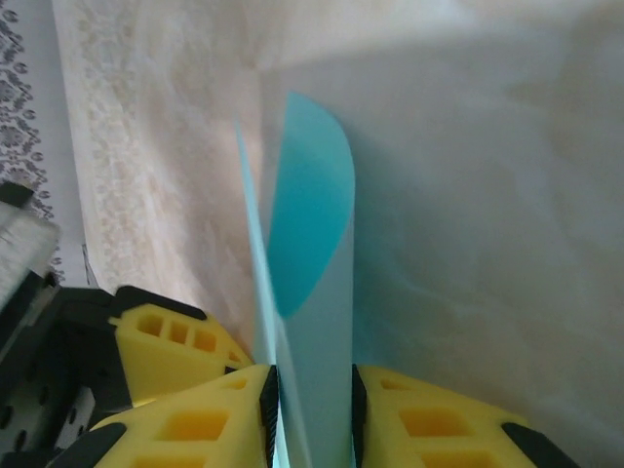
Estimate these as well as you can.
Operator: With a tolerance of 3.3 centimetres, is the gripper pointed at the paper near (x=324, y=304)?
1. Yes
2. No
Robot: 1
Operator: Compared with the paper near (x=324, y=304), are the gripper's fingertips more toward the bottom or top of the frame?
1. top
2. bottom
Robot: 2
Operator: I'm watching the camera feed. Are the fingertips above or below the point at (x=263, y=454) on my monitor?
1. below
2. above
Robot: 2
